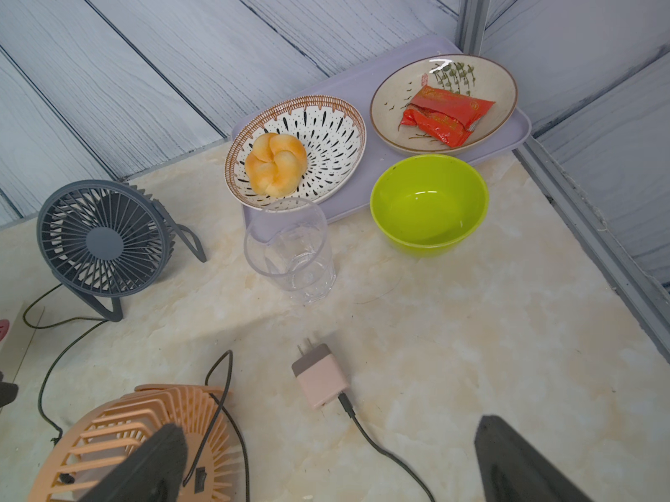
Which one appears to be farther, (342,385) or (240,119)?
(240,119)

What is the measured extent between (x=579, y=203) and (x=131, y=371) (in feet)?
1.84

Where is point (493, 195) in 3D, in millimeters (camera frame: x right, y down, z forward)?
(182, -58, 341)

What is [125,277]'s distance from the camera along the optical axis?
0.32 m

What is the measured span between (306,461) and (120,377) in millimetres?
254

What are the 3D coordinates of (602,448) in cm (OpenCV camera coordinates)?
(20.3, 14.1, 21.9)

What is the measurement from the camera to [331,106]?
1.378ft

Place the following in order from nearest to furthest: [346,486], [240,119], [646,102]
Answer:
[346,486] → [646,102] → [240,119]

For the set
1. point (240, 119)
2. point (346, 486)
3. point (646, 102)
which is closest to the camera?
point (346, 486)

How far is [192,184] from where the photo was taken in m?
0.46

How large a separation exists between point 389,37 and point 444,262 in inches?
14.25

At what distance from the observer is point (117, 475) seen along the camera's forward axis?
65mm

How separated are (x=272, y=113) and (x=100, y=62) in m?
0.26

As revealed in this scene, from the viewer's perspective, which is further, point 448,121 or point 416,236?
point 448,121

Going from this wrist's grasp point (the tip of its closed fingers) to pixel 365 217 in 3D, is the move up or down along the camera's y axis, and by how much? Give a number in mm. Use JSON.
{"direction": "up", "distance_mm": 94}

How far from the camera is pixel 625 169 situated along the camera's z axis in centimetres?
31.4

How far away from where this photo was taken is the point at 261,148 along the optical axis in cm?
38.9

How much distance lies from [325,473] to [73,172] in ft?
2.12

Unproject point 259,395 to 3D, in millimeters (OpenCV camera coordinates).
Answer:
(-80, 142, 282)

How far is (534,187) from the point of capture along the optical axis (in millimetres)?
336

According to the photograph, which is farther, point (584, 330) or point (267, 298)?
point (267, 298)

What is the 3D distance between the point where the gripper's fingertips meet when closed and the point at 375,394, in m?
0.19

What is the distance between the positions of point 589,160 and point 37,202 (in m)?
0.91

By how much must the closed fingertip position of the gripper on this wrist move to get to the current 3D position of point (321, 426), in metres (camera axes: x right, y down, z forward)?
(-0.008, 0.100, 0.167)

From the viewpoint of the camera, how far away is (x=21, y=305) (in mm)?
415

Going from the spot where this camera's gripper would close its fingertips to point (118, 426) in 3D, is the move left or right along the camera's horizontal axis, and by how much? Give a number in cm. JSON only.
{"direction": "left", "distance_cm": 13.7}

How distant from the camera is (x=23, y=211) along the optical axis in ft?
1.79
